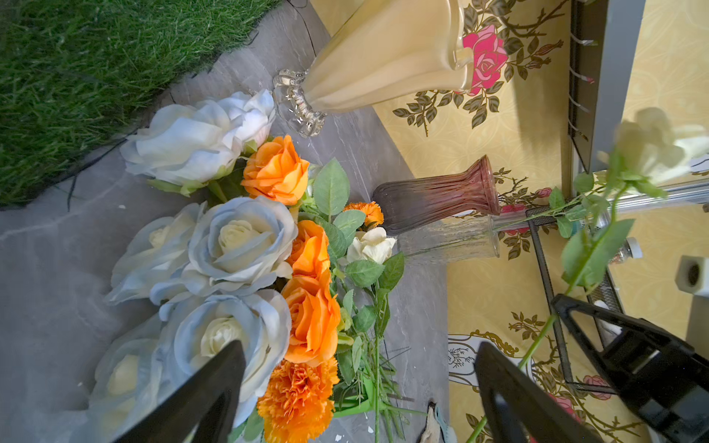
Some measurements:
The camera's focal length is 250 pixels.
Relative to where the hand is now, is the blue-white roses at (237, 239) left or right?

Left

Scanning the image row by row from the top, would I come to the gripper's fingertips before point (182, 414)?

Yes

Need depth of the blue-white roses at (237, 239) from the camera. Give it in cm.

17.2 centimeters

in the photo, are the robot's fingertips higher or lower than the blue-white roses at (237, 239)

Lower

